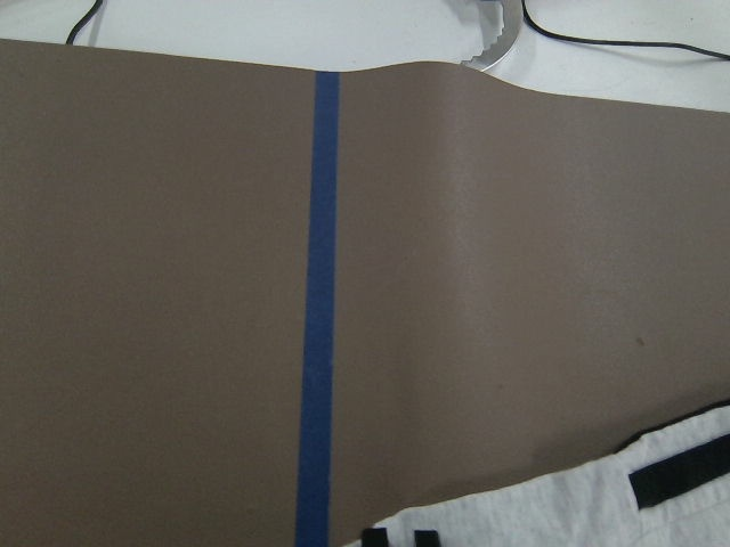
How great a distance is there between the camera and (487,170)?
221 millimetres

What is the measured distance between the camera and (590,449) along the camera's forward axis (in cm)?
18.1

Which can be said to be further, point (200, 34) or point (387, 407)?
point (200, 34)

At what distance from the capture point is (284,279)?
191 mm

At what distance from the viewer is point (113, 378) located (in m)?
0.170

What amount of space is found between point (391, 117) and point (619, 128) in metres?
0.106

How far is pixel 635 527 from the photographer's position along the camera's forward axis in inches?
6.59

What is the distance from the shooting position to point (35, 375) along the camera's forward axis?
167mm

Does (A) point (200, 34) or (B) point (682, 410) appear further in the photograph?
(A) point (200, 34)

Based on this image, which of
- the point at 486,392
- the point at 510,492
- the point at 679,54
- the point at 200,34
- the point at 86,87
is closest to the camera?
the point at 510,492

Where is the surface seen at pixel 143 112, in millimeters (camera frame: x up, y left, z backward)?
(65, 88, -210)

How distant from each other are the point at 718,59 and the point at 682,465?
1.282ft

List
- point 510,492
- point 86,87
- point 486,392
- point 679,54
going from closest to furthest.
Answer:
point 510,492
point 486,392
point 86,87
point 679,54

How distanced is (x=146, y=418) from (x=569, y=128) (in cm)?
20.7

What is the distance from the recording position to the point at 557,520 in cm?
16.4

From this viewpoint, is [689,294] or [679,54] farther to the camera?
[679,54]

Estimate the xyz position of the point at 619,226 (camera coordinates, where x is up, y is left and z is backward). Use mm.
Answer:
(21, -105, -220)

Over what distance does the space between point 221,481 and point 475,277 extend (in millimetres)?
113

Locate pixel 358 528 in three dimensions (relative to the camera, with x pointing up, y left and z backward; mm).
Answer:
(-77, 2, -162)

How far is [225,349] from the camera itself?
0.178 m

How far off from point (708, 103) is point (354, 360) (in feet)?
1.269

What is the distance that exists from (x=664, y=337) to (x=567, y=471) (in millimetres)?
71

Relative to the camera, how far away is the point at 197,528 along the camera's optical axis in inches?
6.16
